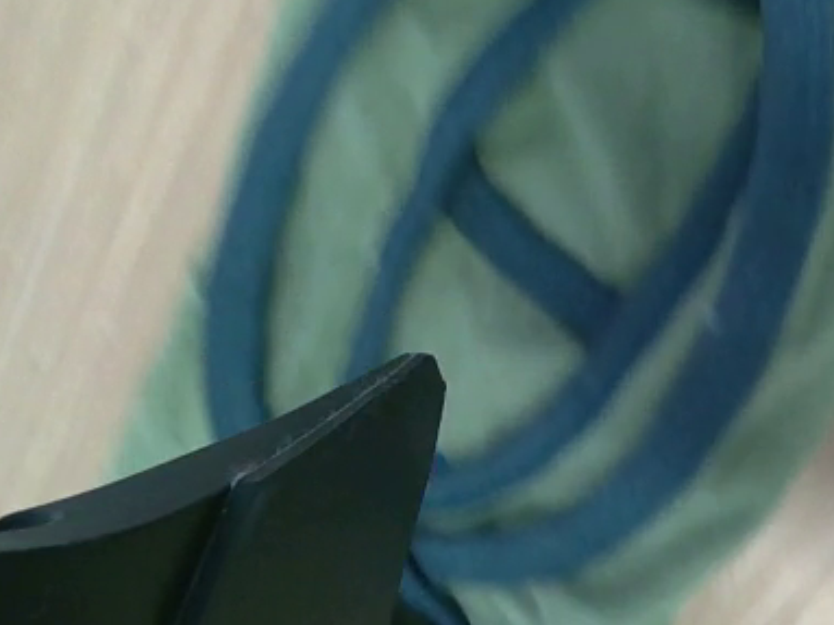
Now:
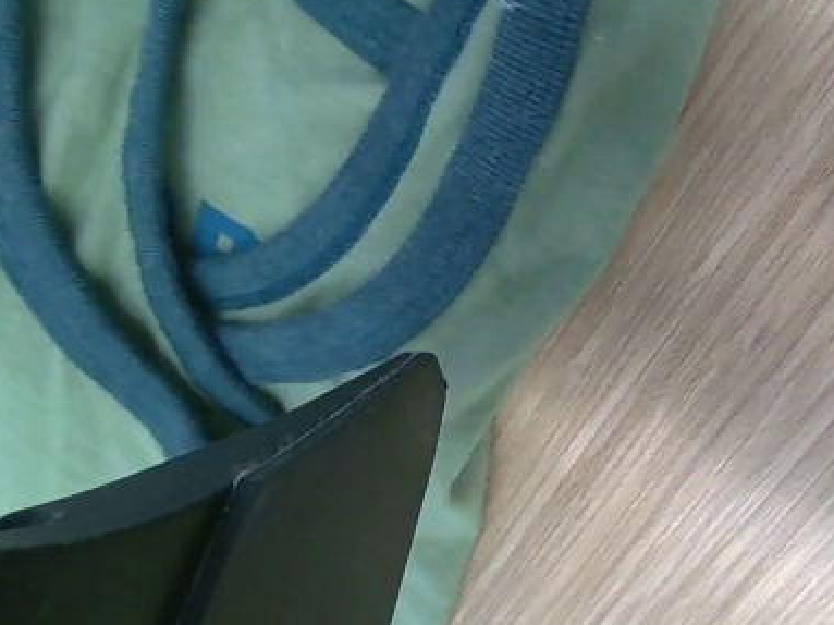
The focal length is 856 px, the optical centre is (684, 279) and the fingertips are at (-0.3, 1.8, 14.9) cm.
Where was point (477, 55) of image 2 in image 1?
[674, 346]
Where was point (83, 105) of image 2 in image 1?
[312, 351]
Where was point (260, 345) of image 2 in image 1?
[446, 556]
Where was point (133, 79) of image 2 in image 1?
[356, 330]
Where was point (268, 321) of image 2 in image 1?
[454, 535]
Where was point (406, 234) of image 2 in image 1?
[592, 474]
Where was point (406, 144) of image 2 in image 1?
[599, 403]
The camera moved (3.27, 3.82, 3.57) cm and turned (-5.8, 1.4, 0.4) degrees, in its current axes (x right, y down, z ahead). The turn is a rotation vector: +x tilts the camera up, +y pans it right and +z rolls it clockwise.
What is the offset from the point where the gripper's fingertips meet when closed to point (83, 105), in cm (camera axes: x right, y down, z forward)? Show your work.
Match in image 1: (312, 351)
Lens distortion: small
Without the rotation = (312, 351) rotated by (5.8, -1.4, -0.4) degrees = (288, 267)
Parallax in x = 288 - 83 = 205 px
Pixels from centre = 288 - 684 = -396 px
Depth = (focal length * move right - pixels from centre * move ahead) / parallax = (856 * 3.27 - (-396) * 3.57) / 205 = (2799.12 - (-1413.72)) / 205 = 4212.84 / 205 = 20.6 cm
Right of the camera ~ -14.7 cm
Down from the camera ~ -4.2 cm
Offset = (right, down, depth) - fingertips = (-14.7, -4.2, 20.6) - (-0.3, 1.8, 14.9) = (-14.4, -6.0, 5.7) cm
Between the fingers? no
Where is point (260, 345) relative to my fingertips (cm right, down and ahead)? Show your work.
Match in image 1: (446, 556)
Lens distortion: small
Without the rotation = (446, 556) rotated by (5.8, -1.4, -0.4) degrees = (432, 466)
Parallax in x = 432 - 260 = 172 px
Pixels from centre = 432 - 684 = -252 px
Depth = (focal length * move right - pixels from centre * move ahead) / parallax = (856 * 3.27 - (-252) * 3.57) / 172 = (2799.12 - (-899.64)) / 172 = 3698.76 / 172 = 21.5 cm
Right of the camera ~ -10.8 cm
Down from the camera ~ 1.7 cm
Offset = (right, down, depth) - fingertips = (-10.8, 1.7, 21.5) - (-0.3, 1.8, 14.9) = (-10.5, -0.1, 6.6) cm
Between the fingers? no
